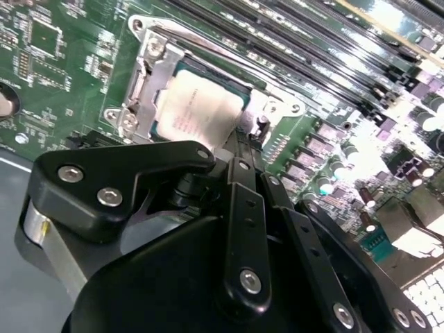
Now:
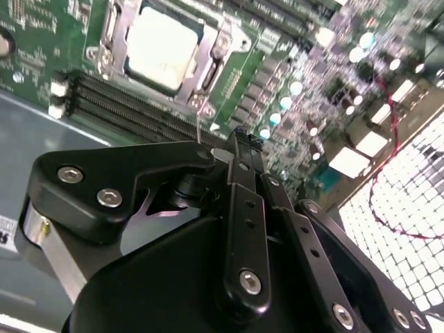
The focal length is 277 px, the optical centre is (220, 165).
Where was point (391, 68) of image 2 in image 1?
out of view
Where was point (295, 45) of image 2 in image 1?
[355, 110]
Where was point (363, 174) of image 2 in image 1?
[433, 255]
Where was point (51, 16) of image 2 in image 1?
[65, 74]
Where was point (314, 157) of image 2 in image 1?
[367, 229]
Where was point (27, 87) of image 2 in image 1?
[32, 148]
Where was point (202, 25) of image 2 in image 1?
[248, 88]
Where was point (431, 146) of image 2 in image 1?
out of view
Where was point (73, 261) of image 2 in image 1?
on the gripper
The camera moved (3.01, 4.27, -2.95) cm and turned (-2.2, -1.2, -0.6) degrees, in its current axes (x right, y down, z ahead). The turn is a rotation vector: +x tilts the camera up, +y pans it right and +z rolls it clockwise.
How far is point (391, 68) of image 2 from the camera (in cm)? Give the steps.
Same point in image 1: out of view, so can't triangulate
Estimated depth ~ 17.3 cm
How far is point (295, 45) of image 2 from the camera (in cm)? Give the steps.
Same point in image 1: (355, 110)
Lens distortion: small
Corrected for the turn = (355, 110) rotated by (2.2, 1.2, 0.6) degrees = (364, 100)
Shift in x = 364 - 295 = 69 px
Pixels from centre = 364 - 220 = 144 px
Depth = (focal length * move right - pixels from centre * move ahead) / shift = (277 * 3.01 - 144 * (-2.95)) / 69 = (833.77 - (-424.8)) / 69 = 1258.57 / 69 = 18.2 cm
